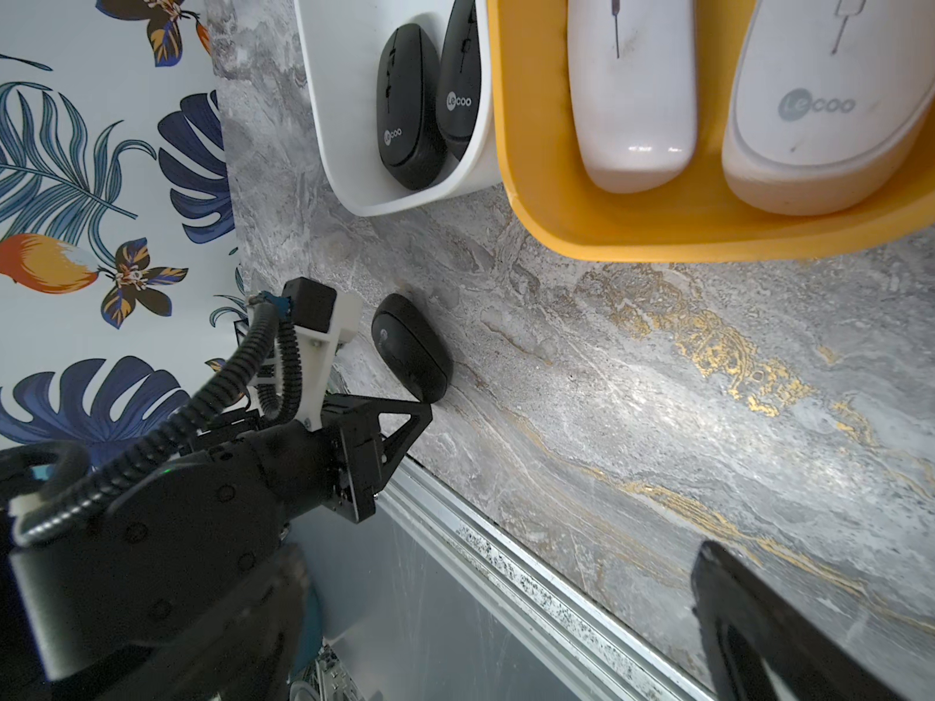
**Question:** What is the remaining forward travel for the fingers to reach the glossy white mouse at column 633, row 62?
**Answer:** 13.1 centimetres

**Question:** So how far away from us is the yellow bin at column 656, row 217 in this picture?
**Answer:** 19.4 centimetres

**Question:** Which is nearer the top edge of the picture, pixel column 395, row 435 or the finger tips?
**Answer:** pixel column 395, row 435

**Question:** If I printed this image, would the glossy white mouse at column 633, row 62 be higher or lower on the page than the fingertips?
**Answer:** higher

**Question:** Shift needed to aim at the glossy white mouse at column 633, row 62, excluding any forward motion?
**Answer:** 5.1 centimetres right, 11.3 centimetres up

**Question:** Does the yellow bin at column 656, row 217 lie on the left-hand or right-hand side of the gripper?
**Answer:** right

